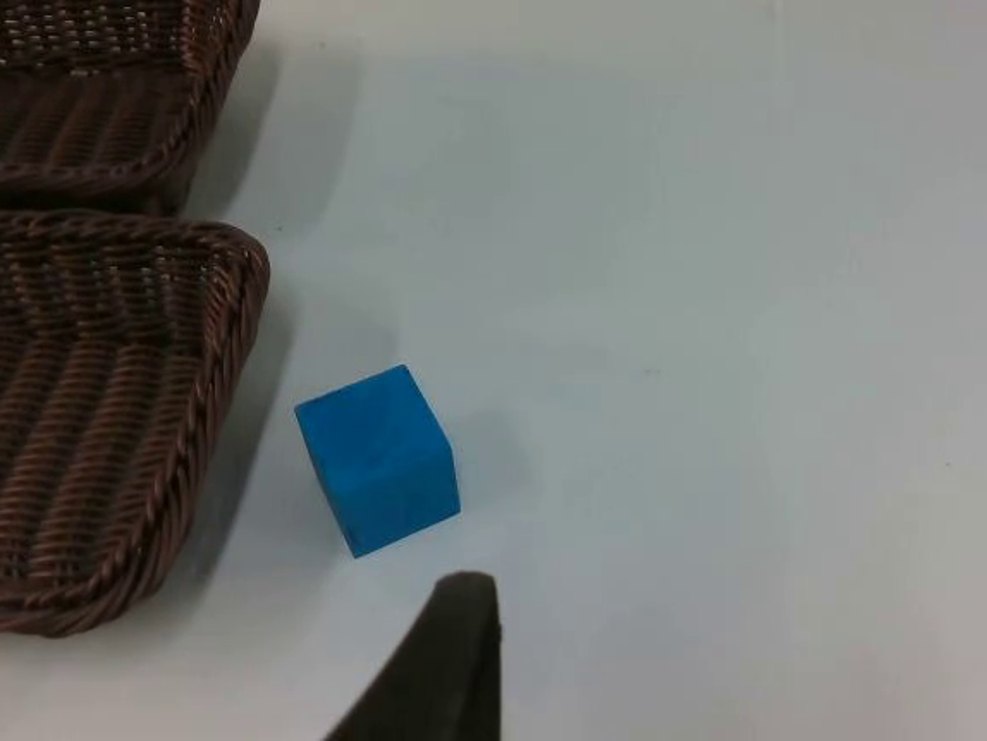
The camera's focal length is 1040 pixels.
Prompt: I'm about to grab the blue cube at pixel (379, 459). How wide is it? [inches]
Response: 2.0 inches

